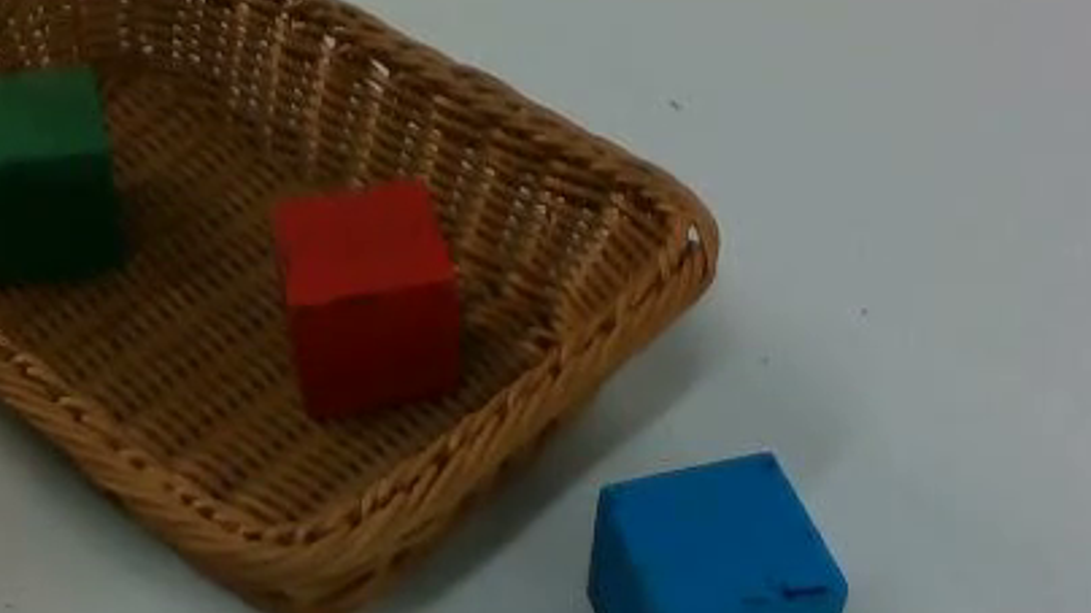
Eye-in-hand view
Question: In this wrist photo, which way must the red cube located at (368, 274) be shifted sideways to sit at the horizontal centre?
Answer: right

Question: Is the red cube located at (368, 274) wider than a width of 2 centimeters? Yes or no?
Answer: yes

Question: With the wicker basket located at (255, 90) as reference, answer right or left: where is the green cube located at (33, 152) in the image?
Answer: left

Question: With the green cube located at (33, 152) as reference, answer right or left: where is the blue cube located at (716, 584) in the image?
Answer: right

